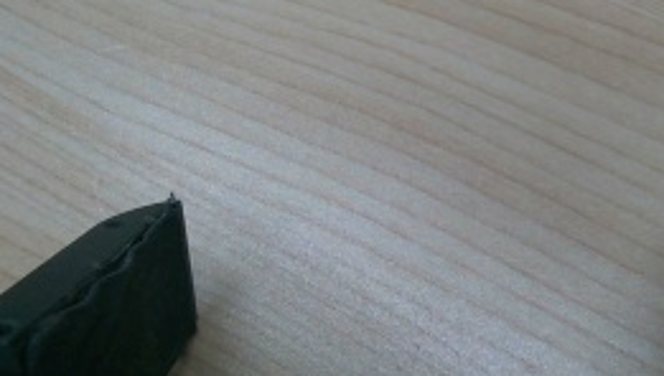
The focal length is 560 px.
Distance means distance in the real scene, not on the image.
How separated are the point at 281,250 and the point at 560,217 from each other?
0.173ft

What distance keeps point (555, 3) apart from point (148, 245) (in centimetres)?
10.2

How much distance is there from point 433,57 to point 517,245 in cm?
4.7

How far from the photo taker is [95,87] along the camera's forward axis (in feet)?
0.420

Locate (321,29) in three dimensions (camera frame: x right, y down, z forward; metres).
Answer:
(-0.002, -0.036, 0.128)

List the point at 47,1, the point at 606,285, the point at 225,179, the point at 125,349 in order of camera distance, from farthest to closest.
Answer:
the point at 47,1, the point at 225,179, the point at 606,285, the point at 125,349

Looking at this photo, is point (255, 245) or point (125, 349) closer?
point (125, 349)

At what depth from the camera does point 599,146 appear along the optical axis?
0.345ft

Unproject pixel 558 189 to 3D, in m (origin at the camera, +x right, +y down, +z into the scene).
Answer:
(0.044, 0.000, 0.102)

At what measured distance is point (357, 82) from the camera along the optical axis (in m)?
0.120

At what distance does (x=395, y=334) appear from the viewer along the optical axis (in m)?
0.095

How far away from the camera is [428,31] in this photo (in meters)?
0.124

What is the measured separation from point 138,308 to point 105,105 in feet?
0.215

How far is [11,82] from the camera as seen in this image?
0.132m

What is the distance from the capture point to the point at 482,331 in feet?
0.305

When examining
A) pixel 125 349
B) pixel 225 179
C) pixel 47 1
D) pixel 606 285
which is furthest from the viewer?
pixel 47 1

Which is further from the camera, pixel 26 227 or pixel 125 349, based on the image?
pixel 26 227

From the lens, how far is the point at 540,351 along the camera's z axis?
0.295 feet

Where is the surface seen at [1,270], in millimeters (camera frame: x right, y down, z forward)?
(-60, 15, 111)

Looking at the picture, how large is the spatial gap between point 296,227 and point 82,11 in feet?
0.257

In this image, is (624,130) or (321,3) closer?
(624,130)

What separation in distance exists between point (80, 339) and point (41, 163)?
2.70 inches

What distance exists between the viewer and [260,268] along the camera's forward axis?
4.09 inches
